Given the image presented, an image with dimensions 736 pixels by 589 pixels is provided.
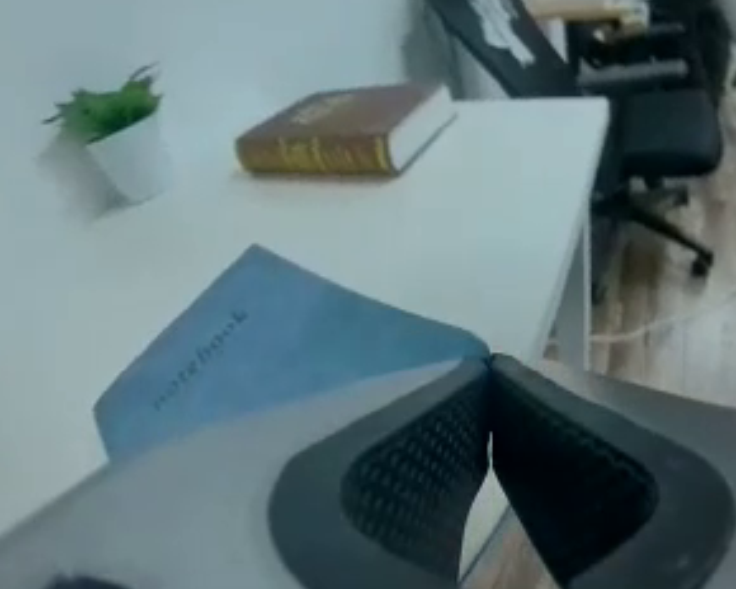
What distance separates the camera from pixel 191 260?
0.358 metres

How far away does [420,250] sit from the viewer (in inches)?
10.57

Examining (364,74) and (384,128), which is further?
(364,74)

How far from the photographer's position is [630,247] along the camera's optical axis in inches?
42.96

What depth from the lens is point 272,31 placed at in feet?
2.078

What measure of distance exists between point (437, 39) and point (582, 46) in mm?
985

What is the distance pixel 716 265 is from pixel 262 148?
128.1 cm

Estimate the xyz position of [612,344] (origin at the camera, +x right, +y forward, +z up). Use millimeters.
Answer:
(632, 920, -168)

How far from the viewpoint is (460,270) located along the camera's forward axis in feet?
0.797

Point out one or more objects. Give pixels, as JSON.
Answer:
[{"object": "notebook", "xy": [260, 354]}]

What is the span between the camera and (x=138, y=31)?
1.552ft

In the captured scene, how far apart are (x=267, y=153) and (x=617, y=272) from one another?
1.098m

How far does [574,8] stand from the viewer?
1018mm

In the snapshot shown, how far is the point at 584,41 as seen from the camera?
1376mm

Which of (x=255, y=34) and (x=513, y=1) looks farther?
(x=513, y=1)

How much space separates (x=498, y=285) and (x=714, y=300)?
108.1cm

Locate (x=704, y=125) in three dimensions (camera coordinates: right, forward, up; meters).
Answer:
(0.884, 0.695, 0.396)

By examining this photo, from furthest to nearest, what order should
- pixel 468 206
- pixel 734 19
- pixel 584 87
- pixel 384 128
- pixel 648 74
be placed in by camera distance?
1. pixel 734 19
2. pixel 584 87
3. pixel 648 74
4. pixel 384 128
5. pixel 468 206
